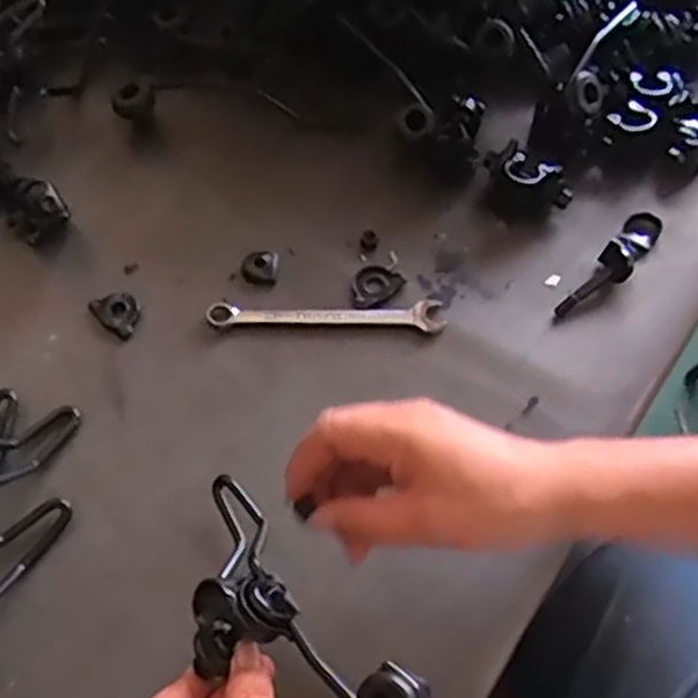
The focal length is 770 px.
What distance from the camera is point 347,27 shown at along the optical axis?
61.0cm

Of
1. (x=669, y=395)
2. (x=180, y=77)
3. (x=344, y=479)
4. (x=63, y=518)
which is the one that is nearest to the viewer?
(x=344, y=479)

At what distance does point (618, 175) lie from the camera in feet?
1.983

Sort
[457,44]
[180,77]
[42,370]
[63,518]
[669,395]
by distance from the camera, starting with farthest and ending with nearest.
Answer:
[669,395] > [180,77] > [457,44] > [42,370] > [63,518]

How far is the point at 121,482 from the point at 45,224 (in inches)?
8.35

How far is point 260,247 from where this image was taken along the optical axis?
589 mm

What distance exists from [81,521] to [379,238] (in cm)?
29.1

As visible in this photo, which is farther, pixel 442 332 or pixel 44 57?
pixel 44 57

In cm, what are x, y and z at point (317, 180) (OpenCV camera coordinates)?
(-2.5, -13.2, 61.5)

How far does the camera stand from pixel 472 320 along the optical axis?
0.552 m

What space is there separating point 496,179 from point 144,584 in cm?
38.1

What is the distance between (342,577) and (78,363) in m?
0.242

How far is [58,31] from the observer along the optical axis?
0.664 metres

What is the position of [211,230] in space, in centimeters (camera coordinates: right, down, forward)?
(-10.7, -9.2, 60.1)

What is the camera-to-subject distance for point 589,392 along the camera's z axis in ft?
1.706

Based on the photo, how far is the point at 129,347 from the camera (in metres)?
0.547

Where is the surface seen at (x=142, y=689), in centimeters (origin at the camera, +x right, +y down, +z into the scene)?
(-12.3, 20.3, 44.8)

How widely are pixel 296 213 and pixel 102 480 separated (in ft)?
0.818

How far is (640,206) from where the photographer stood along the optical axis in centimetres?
59.1

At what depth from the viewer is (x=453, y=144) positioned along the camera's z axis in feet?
1.904

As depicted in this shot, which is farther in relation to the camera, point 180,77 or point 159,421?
point 180,77

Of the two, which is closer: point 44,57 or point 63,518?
point 63,518

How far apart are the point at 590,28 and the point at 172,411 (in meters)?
0.444
